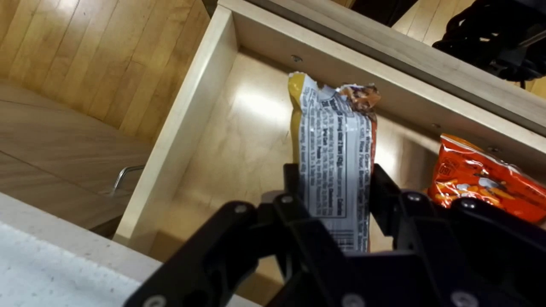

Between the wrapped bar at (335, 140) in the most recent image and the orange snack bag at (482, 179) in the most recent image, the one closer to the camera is the wrapped bar.
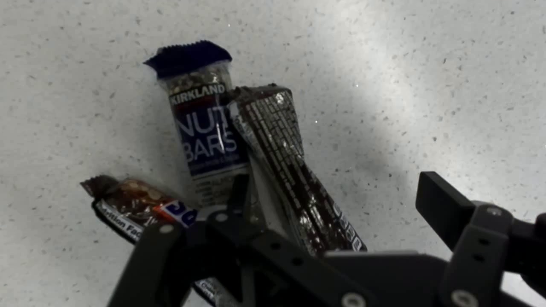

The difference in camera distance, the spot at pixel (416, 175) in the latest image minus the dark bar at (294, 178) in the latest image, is 2.6 centimetres.
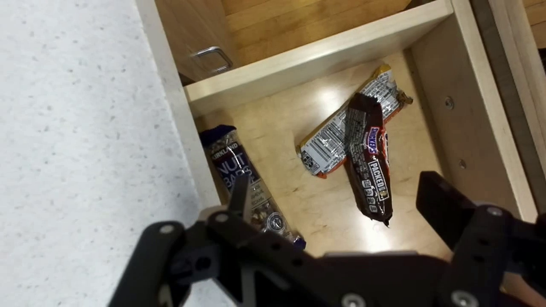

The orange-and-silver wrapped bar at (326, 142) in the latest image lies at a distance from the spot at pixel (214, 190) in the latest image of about 13.4 centimetres.
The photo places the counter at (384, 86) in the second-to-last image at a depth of 17.4 centimetres.
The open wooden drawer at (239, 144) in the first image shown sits 34.8 centimetres from the camera.
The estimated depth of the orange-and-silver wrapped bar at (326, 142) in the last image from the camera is 29.9 centimetres.
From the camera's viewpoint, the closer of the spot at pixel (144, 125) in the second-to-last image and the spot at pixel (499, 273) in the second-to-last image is the spot at pixel (499, 273) in the second-to-last image.
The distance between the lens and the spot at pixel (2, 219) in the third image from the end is 19.6 centimetres.
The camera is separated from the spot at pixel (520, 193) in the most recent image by 22.4 centimetres.
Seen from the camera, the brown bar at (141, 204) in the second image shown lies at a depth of 16.8 centimetres.
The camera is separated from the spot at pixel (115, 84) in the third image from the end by 103.6 centimetres.
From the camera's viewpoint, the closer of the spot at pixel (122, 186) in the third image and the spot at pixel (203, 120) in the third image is the spot at pixel (122, 186) in the third image.
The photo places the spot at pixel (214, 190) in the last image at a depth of 20.5 centimetres.
